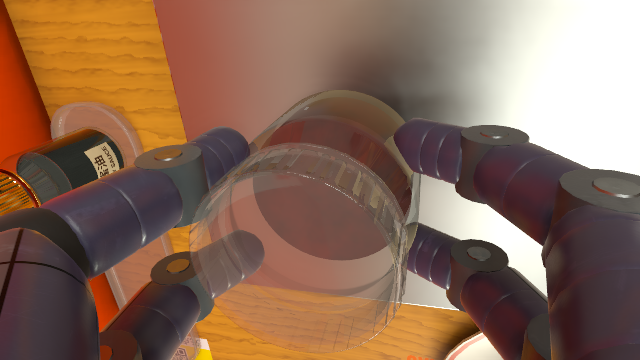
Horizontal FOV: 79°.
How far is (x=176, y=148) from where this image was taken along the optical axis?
120 mm

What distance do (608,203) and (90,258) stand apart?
11.0cm

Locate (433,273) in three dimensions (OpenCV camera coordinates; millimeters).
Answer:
(42, 34, 143)

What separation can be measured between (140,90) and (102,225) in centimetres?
28.2

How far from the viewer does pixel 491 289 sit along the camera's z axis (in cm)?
12.2

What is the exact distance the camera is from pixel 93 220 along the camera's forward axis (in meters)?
0.09

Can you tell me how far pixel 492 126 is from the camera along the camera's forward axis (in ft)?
0.41

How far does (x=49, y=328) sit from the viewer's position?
5.6 cm

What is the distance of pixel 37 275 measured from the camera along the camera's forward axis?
0.214 ft

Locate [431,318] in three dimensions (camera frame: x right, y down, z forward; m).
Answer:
(0.102, 0.127, 0.358)

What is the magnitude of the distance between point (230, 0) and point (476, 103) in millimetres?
131

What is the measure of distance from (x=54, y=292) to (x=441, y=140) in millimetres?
107

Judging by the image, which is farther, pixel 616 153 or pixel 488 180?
pixel 616 153

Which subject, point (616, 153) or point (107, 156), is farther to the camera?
point (107, 156)

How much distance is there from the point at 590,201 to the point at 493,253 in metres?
0.06

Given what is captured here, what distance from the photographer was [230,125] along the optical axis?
0.23 m

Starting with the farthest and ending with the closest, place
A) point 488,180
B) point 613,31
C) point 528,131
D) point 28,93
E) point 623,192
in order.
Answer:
point 28,93, point 528,131, point 613,31, point 488,180, point 623,192

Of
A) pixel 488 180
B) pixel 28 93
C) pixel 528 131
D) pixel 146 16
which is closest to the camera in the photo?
pixel 488 180

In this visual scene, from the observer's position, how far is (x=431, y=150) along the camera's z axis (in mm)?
126

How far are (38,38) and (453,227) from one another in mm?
378

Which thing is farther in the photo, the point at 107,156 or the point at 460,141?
the point at 107,156

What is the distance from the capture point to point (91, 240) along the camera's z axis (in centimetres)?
8.8

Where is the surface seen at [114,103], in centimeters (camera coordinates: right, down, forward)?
(-18.5, -6.9, 35.1)
